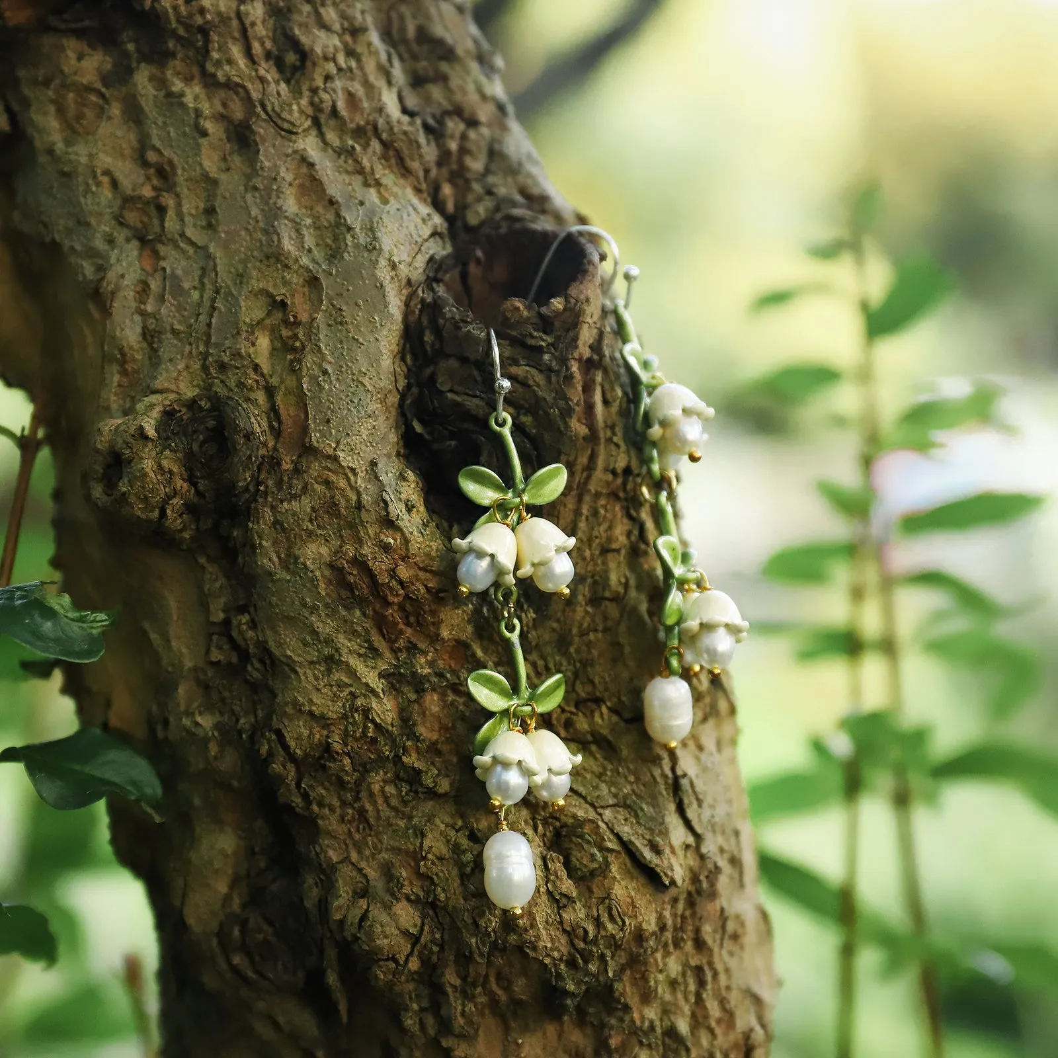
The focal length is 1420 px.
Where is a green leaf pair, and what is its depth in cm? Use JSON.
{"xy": [496, 489], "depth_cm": 18.3}
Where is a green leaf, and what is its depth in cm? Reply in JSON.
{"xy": [971, 512], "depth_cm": 23.7}
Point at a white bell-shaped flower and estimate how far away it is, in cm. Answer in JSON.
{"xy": [677, 423], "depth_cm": 19.0}
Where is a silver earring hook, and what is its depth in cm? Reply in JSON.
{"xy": [586, 232], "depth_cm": 20.0}
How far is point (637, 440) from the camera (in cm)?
19.4
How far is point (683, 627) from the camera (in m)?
0.189
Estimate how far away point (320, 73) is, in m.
0.195
